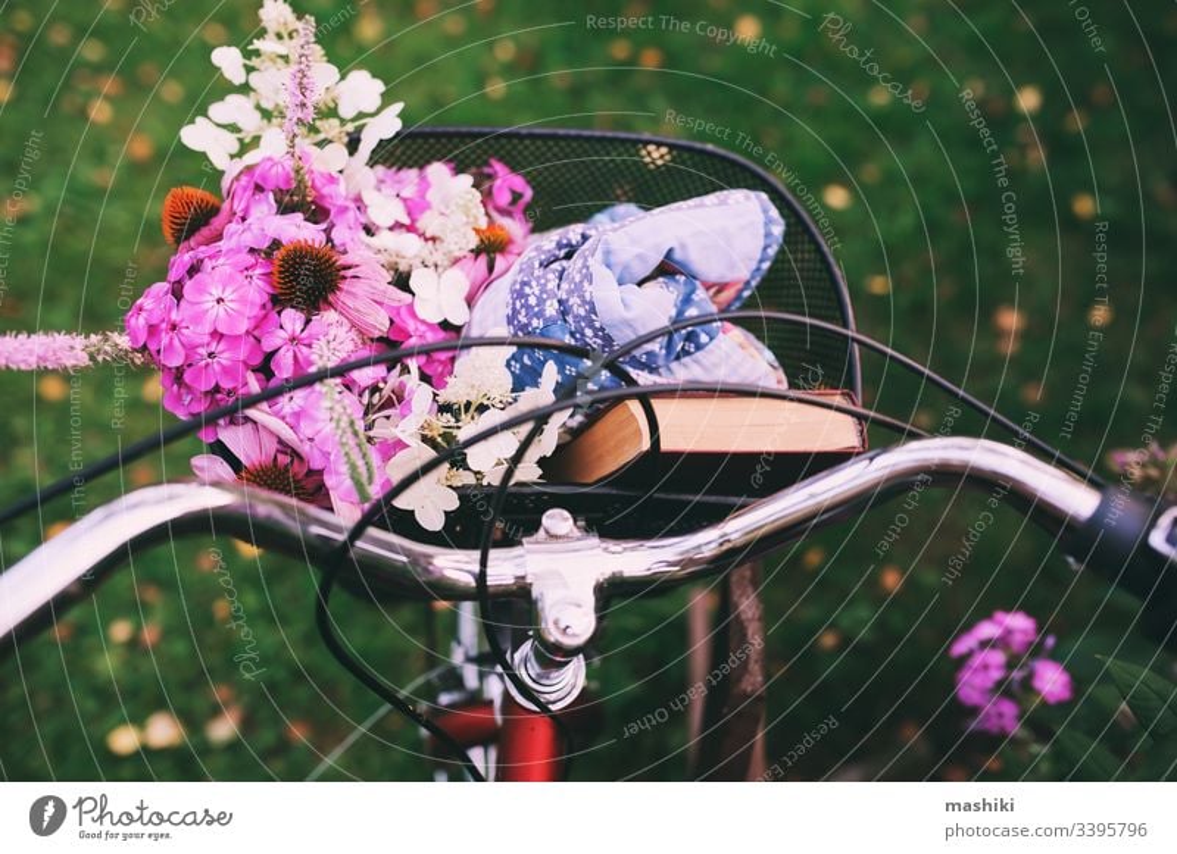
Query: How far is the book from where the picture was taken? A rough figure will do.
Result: Roughly 84 cm
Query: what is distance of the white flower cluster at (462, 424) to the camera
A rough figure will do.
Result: Roughly 82 cm
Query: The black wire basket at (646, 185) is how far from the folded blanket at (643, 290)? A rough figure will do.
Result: Roughly 26 cm
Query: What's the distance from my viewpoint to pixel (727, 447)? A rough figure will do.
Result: Roughly 85 cm
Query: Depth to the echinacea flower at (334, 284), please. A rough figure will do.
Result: Roughly 83 cm
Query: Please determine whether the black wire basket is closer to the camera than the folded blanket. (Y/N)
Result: N
